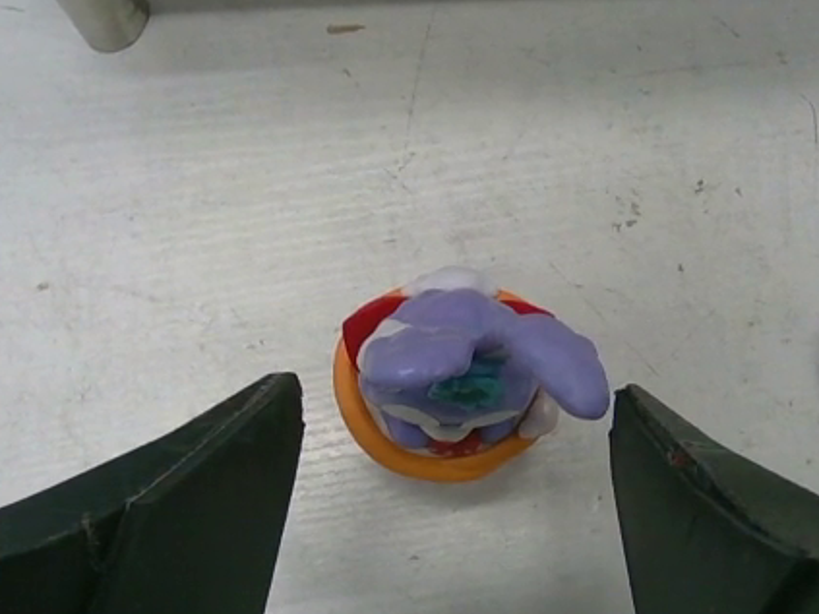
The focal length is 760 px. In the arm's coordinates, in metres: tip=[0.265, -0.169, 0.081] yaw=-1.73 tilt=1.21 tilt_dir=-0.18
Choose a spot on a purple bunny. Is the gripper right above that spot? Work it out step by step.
Purple bunny: at (457, 370)
Where the gripper would land: (452, 398)
Error right in the picture ~ 0.001 m
Error up in the picture ~ -0.001 m
Picture right, in the arm's axes = (cos(yaw), sin(yaw)) = (cos(-1.73), sin(-1.73)) = (-0.159, -0.987)
Picture up, in the arm's axes = (-sin(yaw), cos(yaw)) = (0.987, -0.159)
Move = error right * picture right + error up * picture up = 0.001 * (-0.159, -0.987) + (-0.001) * (0.987, -0.159) = (-0.001, -0.001) m
Goal = tip + move = (0.265, -0.169) + (-0.001, -0.001) = (0.264, -0.170) m
Length of the move = sqrt((-0.001)**2 + (-0.001)**2) = 0.001 m
Lined up (within 0.02 m)? 0.001 < 0.02, so yes
